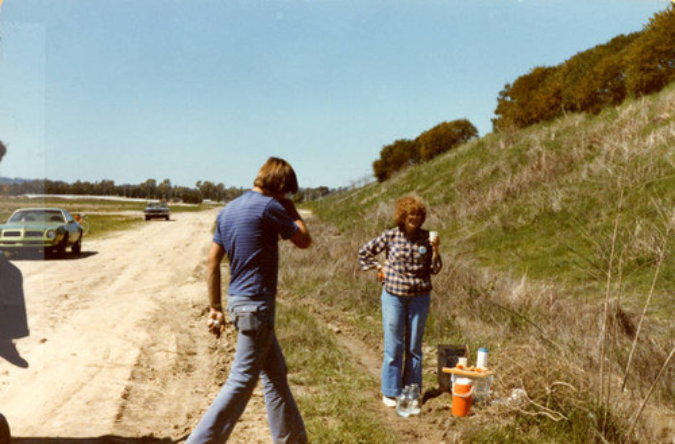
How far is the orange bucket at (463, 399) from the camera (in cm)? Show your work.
Endpoints: (463, 378), (461, 417)
Physical size ≈ 35.4 cm
Size in pixels = √((463 − 461)² + (417 − 378)²) = 39 px
Focal length ≈ 540 px
Depth = focal length × physical size / size in pixels = 540 × 35.4 / 39 = 490.2 cm
